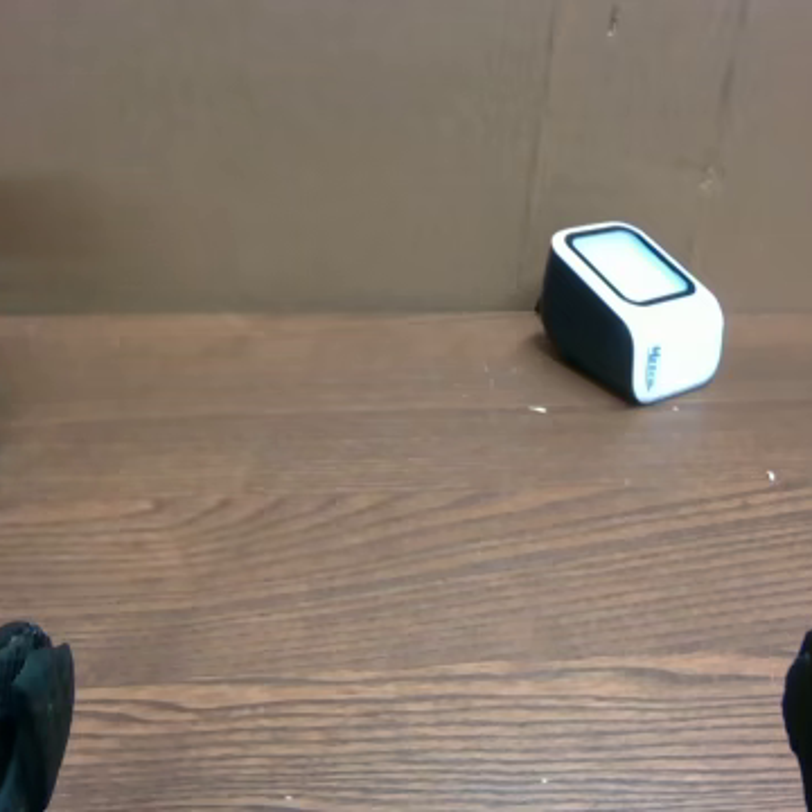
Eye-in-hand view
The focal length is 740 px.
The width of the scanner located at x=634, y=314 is 5.7 in.
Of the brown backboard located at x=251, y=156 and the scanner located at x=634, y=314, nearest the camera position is the scanner.
